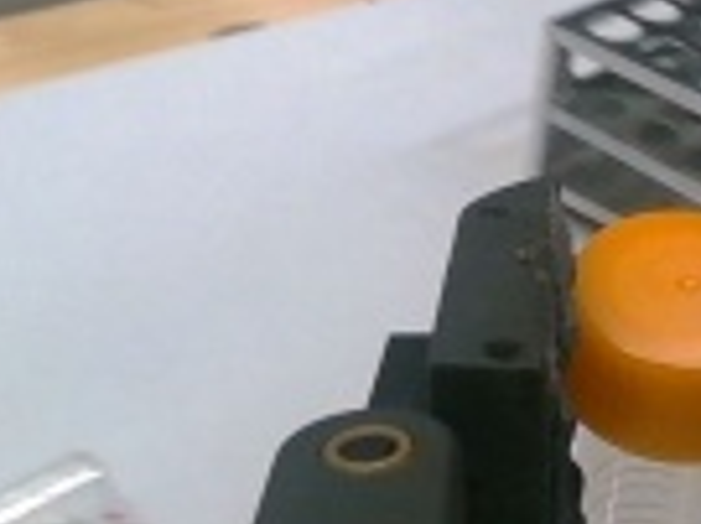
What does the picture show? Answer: A dark gripper is next to an orange-capped clear tube over a white surface, with a grey rack behind it.
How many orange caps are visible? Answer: There is one orange cap.
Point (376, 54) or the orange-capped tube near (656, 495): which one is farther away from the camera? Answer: Point (376, 54)
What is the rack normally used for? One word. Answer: Storage
